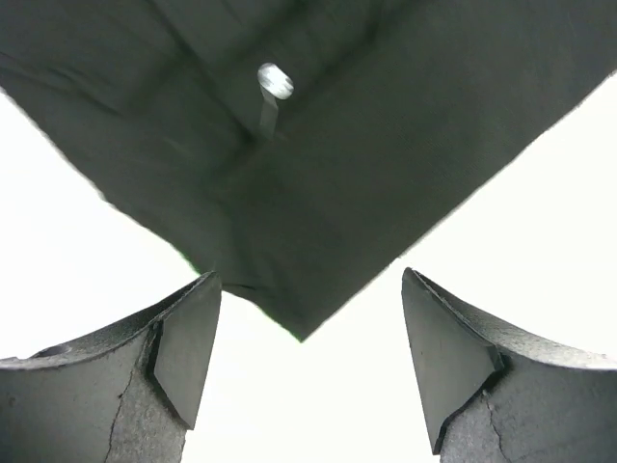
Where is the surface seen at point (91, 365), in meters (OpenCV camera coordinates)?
(-0.038, 0.023, 0.064)

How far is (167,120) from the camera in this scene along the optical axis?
0.655ft

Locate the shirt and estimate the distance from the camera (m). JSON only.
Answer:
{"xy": [318, 145], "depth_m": 0.197}

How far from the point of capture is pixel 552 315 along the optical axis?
23.2 cm

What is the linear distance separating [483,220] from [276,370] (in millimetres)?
163

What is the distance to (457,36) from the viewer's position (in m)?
0.18

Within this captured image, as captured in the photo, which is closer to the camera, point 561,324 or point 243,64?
point 243,64

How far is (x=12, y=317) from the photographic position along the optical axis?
0.823 feet

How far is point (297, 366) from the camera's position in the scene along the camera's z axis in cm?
25.2

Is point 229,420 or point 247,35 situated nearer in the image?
point 247,35

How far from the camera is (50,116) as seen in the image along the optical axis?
0.20m

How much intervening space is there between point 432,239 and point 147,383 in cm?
17.5

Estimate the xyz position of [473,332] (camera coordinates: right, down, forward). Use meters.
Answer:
(0.037, 0.023, 0.086)

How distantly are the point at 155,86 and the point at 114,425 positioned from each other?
17.3cm

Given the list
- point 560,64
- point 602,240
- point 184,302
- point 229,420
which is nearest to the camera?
point 184,302

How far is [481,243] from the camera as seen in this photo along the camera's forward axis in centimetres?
21.8

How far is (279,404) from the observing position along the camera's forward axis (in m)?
0.26

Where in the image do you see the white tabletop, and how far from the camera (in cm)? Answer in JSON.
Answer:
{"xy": [540, 212], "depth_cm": 21.1}

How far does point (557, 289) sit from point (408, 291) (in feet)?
0.47
